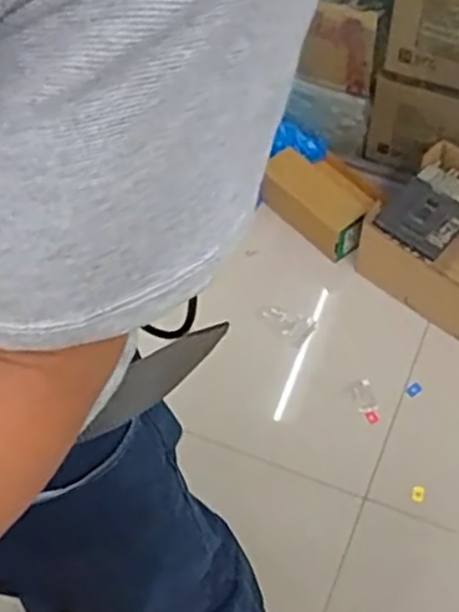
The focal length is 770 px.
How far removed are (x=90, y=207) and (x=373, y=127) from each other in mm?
1432

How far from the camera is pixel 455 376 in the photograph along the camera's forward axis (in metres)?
1.371

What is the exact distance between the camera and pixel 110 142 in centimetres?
21.1

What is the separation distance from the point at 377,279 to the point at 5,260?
1.283 metres

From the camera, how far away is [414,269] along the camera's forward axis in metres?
1.409

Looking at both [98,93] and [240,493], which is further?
[240,493]

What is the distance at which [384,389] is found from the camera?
1.380 meters

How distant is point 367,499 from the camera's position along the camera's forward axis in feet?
4.174

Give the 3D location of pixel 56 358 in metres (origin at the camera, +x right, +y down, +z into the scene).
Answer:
(-0.064, 0.021, 0.298)

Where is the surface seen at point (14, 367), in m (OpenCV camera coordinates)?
(-0.077, 0.023, 0.290)

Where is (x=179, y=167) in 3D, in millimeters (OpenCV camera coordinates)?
(-14, -41, 240)

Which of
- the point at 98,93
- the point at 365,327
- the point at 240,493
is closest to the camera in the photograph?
the point at 98,93

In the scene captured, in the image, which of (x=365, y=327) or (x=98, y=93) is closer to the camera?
(x=98, y=93)

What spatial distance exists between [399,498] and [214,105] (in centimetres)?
116.9

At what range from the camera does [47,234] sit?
227 millimetres

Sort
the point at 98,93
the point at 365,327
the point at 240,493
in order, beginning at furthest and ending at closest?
the point at 365,327
the point at 240,493
the point at 98,93

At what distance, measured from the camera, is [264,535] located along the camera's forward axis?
4.020ft

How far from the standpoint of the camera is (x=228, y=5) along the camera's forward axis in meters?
0.193

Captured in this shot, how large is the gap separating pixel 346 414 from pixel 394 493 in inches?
7.03

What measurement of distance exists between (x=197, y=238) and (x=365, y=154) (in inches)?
54.94

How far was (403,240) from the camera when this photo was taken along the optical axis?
141.0 cm

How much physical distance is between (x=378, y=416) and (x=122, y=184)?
117.8cm
